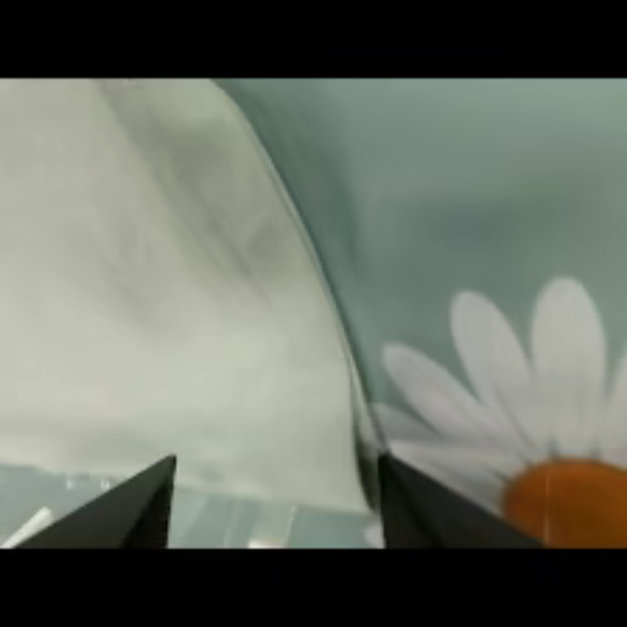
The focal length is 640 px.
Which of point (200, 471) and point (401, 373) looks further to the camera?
point (200, 471)

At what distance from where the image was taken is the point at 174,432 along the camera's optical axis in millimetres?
212

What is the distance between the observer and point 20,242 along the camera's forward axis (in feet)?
0.665

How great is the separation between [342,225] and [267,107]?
3.1 cm

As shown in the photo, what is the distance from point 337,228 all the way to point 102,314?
88 mm

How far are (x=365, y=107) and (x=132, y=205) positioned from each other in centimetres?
7.2

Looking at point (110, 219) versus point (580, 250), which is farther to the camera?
point (110, 219)

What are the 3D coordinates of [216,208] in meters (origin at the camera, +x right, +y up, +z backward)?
(-0.014, 0.036, -0.163)

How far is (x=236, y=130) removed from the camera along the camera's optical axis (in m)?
0.150

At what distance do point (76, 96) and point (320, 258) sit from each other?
0.077 meters

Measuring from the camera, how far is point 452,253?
0.457ft

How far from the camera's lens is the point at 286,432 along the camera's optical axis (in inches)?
7.39

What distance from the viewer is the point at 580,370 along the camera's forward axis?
138 millimetres

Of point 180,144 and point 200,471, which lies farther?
point 200,471

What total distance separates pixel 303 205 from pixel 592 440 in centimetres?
8.4

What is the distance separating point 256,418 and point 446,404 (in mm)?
59

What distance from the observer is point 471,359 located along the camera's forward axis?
14.9 centimetres

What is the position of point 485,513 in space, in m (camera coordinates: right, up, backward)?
(0.050, -0.038, -0.150)

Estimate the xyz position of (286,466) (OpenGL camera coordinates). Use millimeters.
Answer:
(5, -35, -194)

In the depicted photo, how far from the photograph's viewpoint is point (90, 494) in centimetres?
25.5

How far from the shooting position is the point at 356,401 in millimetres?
171
